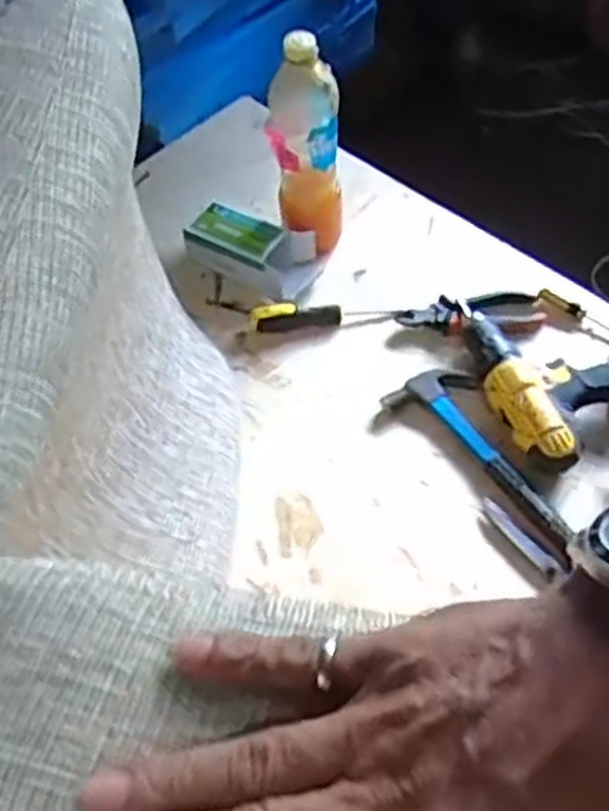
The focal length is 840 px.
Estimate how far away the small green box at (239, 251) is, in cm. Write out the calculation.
Opposite edges: (182, 236), (276, 275)
Real size parallel to the image plane ≈ 12.5 cm
Size in pixels = √((276 − 182)² + (275 − 236)²) = 102 px
Distance from the camera = focal length × real size / size in pixels = 840 × 12.5 / 102 = 102.9 cm
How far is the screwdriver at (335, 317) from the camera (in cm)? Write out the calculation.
Opposite edges: (249, 315), (398, 315)
Real size parallel to the image plane ≈ 17.6 cm
Size in pixels = 398 − 249 = 149 px
Distance from the camera = focal length × real size / size in pixels = 840 × 17.6 / 149 = 99.2 cm
